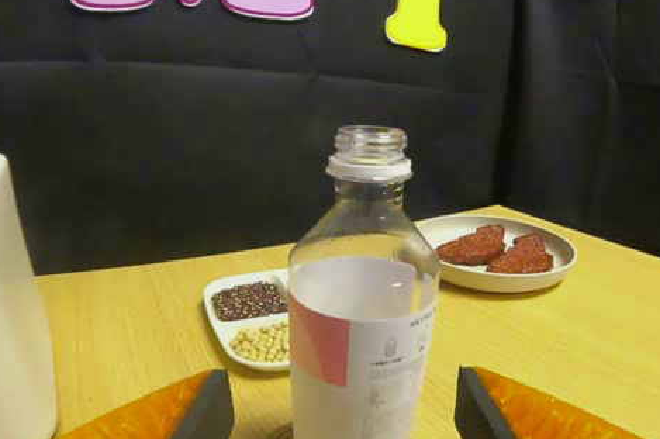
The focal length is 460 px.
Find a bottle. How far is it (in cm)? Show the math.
Position in the image: (363, 272)
Edge pixels: (289, 307), (434, 307)
Size in the image = 434 - 289 = 145 px
Physical size ≈ 5.3 cm
Distance from the camera = focal length · physical size / size in the image = 460 · 5.3 / 145 = 16.8 cm
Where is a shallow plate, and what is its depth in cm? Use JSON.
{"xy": [445, 230], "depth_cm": 61.3}
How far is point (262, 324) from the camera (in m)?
0.328
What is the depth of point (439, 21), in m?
0.870
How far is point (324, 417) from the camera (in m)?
0.171
